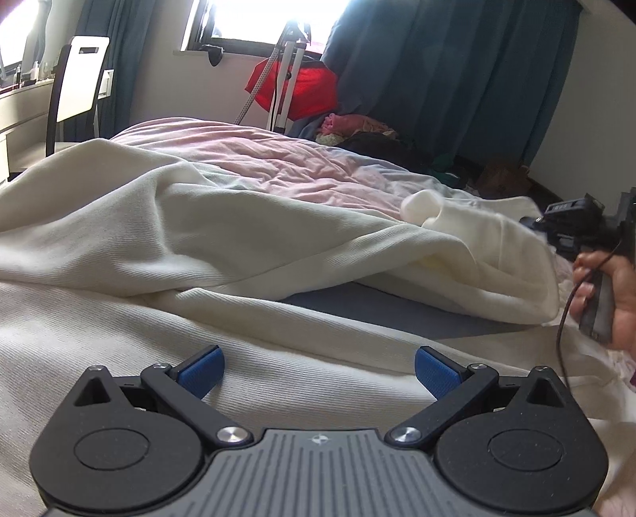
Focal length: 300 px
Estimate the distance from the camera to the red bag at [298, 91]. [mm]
1091

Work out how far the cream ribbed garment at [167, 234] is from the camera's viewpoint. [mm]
195

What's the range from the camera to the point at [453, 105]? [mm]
1354

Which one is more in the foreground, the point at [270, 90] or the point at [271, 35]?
point at [270, 90]

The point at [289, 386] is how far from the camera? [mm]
144

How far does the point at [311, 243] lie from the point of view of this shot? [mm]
221

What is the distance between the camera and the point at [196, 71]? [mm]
1256

